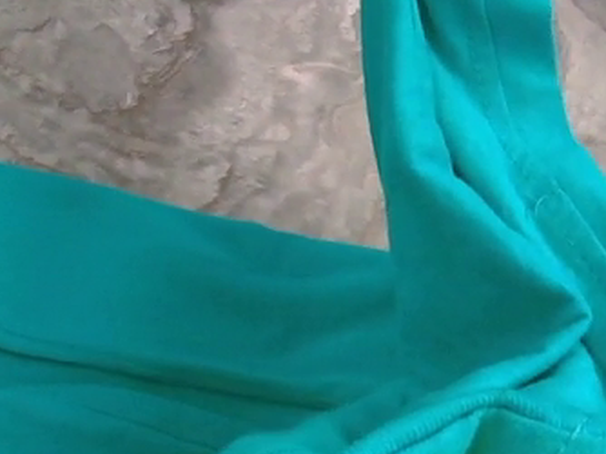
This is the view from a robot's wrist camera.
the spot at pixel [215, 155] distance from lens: 36.4 centimeters.
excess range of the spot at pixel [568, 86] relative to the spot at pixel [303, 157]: 7.7 centimeters.
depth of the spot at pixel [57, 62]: 38.1 centimeters.
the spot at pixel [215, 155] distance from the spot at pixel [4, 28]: 12.9 centimeters.
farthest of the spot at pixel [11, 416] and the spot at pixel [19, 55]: The spot at pixel [19, 55].
